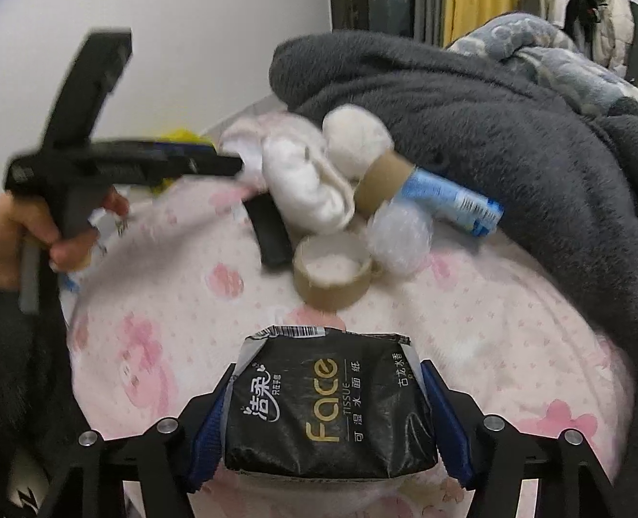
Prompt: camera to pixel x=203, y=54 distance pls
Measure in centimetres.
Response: Roughly 107.5 centimetres

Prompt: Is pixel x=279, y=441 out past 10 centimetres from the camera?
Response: No

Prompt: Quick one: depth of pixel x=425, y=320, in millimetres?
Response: Roughly 144 millimetres

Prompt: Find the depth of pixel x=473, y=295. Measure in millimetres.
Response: Roughly 153 millimetres

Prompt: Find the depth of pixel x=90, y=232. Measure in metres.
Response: Roughly 0.179 metres

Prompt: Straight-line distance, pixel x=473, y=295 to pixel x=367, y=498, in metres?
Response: Roughly 0.121 metres

